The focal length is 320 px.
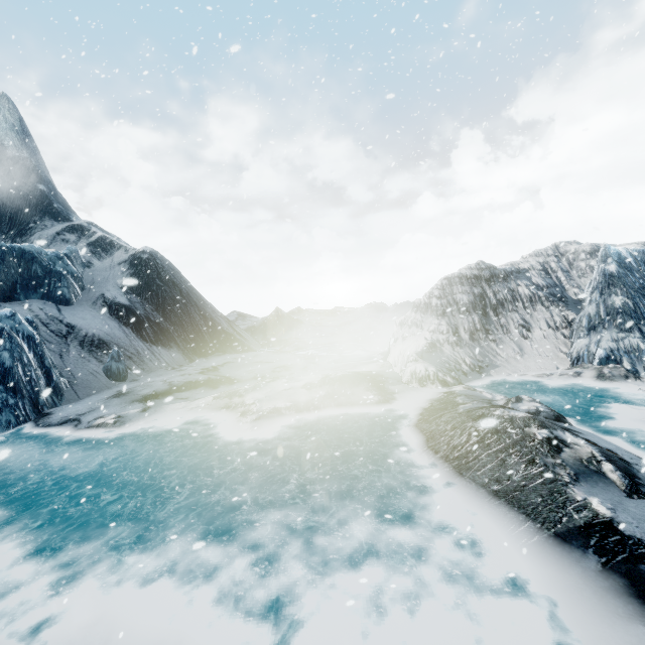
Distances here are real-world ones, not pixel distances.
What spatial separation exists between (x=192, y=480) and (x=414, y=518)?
548cm

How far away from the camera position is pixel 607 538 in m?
4.44

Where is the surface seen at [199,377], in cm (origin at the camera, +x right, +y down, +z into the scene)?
(-665, 296, 1736)

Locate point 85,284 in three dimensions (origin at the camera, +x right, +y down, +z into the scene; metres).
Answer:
(-18.88, -3.01, 25.66)

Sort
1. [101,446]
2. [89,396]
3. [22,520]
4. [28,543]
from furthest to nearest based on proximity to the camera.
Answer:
[89,396], [101,446], [22,520], [28,543]

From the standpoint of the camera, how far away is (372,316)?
179 feet

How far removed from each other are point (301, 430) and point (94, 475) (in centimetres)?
596

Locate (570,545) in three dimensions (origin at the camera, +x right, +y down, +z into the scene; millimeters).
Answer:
(3484, 3131, 4523)

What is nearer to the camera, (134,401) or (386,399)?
(386,399)

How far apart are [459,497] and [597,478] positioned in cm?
228

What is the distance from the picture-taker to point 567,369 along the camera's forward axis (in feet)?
43.0

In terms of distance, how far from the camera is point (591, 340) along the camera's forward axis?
13.7m

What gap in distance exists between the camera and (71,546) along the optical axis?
20.1 ft

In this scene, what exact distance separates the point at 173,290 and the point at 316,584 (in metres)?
28.1

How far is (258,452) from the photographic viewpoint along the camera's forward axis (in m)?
9.18

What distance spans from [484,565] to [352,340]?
1016 inches

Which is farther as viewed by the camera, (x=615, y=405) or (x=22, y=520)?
(x=615, y=405)

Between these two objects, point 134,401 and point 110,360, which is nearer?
point 134,401

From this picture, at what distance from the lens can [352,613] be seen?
166 inches

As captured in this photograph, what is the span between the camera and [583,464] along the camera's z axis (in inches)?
230

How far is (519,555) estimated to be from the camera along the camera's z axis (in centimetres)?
468

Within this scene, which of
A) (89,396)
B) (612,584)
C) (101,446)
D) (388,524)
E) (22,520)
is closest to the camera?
(612,584)

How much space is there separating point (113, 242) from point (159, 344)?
15.0 m
